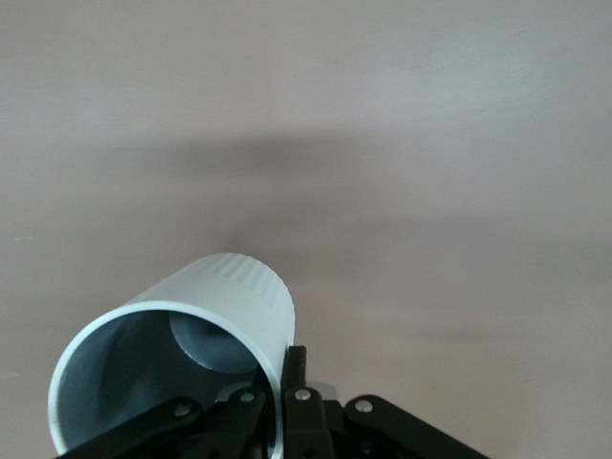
What's the spatial distance between the cup seen at (x=182, y=368) and the spot at pixel (x=448, y=115), in centimetres? Answer in JSON. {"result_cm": 25.1}
What's the spatial distance between the spot at pixel (x=308, y=244) and the spot at pixel (x=542, y=247), in centimetres? Answer in JSON. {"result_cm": 19.2}
What's the spatial distance between the spot at pixel (x=51, y=184) and the spot at pixel (x=242, y=373), in centimetres? Answer in JSON. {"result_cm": 27.1}
What's the spatial distance between the spot at pixel (x=350, y=423) and the spot at pixel (x=43, y=289), in centimetres? Answer in JSON. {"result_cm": 39.5}
Along the viewing direction, how far away is the spot at pixel (x=51, y=184), in centimetres? Answer in JSON. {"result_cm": 34.2}
By what amount is the spot at pixel (x=448, y=115) deeper than the cup seen at (x=182, y=368), in centimetres? Answer in JSON. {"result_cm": 8.1}
